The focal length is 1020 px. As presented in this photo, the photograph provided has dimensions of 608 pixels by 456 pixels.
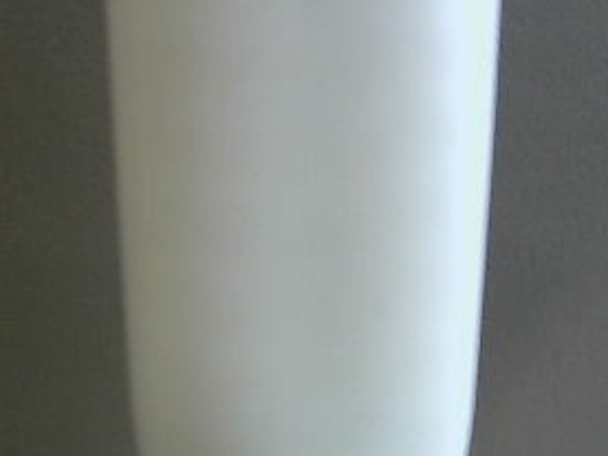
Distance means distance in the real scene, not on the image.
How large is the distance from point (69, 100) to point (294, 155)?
8.1 cm

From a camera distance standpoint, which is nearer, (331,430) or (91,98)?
(331,430)

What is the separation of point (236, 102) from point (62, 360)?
96 millimetres

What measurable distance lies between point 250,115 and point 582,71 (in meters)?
0.09

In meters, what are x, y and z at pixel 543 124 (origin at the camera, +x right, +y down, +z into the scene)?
(0.041, -0.018, 0.185)

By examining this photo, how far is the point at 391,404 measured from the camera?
11.5 centimetres

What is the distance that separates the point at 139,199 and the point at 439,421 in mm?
43

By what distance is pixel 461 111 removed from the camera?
120 millimetres

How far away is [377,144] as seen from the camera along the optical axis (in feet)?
0.37

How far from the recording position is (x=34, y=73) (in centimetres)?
17.8

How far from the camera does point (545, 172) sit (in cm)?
18.6

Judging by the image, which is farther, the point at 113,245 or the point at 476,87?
the point at 113,245

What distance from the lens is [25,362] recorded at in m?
0.19

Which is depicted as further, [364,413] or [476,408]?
[476,408]

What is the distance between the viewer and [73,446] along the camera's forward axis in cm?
19.3

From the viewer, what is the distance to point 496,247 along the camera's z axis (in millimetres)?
189

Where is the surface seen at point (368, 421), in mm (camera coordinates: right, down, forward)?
(7, 22, 114)

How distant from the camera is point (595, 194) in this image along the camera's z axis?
7.39 inches

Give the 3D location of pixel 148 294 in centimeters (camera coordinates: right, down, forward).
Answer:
(-1.8, 0.8, 11.6)

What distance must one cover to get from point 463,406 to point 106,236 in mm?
85
